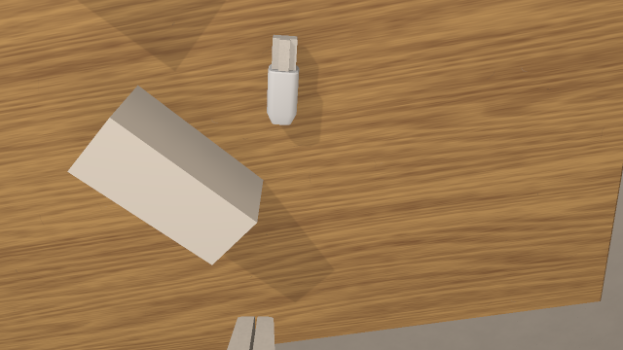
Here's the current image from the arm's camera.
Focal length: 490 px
What is the direct line distance between the block near column 171, row 177 and the plug near column 282, row 81 (cm)? -> 6.9
Is the block near column 171, row 177 at a shallower depth than the spot at column 299, row 281? -> yes
More than 16 centimeters between the camera and the spot at column 475, row 89? -> yes
closer to camera: the spot at column 481, row 94 or the spot at column 453, row 232? -> spot at column 481, row 94
closest to cam between the plug near column 282, row 81 and the spot at column 518, row 190? -> plug near column 282, row 81
Distance of the spot at column 238, row 68 relative to the spot at column 481, row 94 (cm)? -> 12.6
I want to know how far the spot at column 238, row 68 is from the camera. Give it in cm. -> 24.5
From this vantage point, how far off is the spot at column 143, row 130 (cm)? -> 22.4
